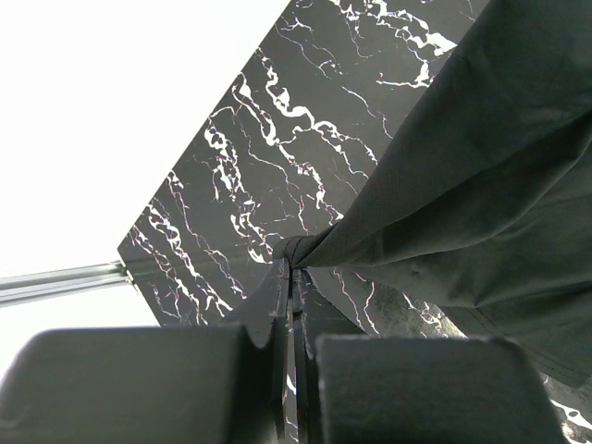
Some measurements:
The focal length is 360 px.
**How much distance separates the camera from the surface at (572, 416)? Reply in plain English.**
Looks like 12.0 in.

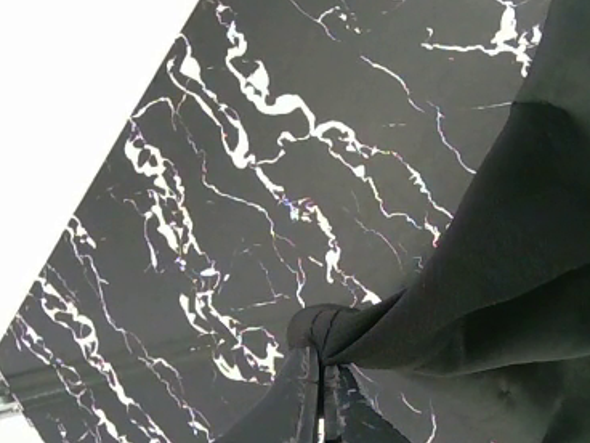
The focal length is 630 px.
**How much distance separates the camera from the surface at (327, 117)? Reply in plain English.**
Looks like 15.6 in.

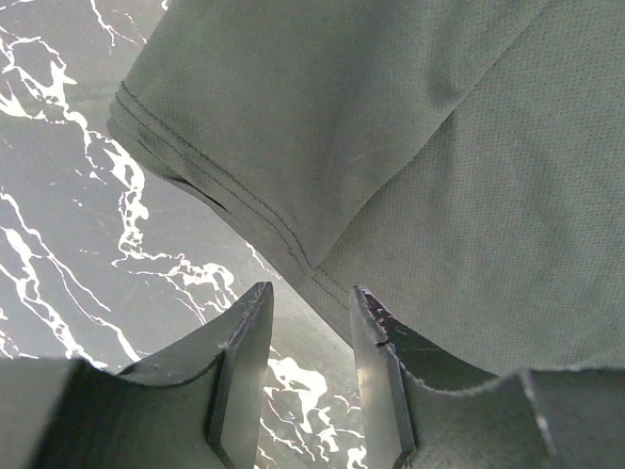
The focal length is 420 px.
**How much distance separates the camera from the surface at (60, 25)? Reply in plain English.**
Looks like 7.6 in.

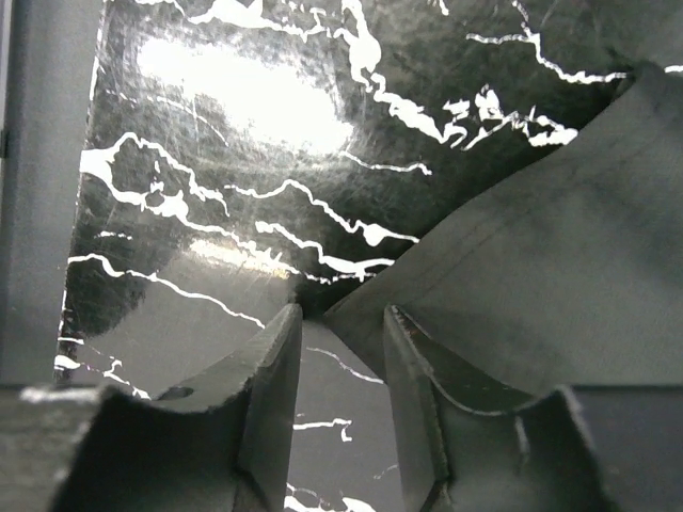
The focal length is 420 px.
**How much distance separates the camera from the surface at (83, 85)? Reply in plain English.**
Looks like 5.2 in.

